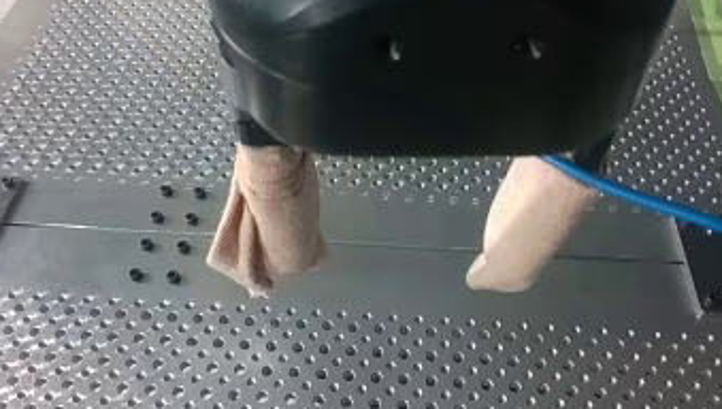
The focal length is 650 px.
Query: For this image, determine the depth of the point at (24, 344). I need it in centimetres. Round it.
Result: About 49 cm.
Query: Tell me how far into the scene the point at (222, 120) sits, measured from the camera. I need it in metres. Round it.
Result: Approximately 0.65 m.
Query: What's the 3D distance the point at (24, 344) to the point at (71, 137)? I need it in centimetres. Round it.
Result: About 23 cm apart.
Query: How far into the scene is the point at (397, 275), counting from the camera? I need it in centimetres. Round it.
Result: It's roughly 53 cm from the lens.
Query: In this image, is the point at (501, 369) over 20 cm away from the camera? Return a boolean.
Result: True
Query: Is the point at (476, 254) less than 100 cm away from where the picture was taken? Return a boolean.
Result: True
